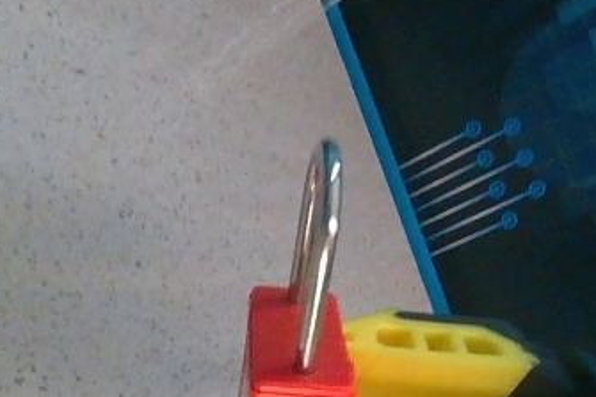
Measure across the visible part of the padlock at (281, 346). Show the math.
True size ≈ 2.1 cm
Edge pixels: (245, 342), (348, 356)
Apparent size = √((348 - 245)² + (356 - 342)²) = 104 px
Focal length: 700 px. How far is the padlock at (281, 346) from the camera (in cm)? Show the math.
Depth = focal length · true size / apparent size = 700 · 2.1 / 104 = 14.1 cm
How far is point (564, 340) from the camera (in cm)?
70.9
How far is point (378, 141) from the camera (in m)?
0.797
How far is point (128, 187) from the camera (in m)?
0.420
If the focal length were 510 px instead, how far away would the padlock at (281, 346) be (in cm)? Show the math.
Depth = focal length · true size / apparent size = 510 · 2.1 / 104 = 10.3 cm
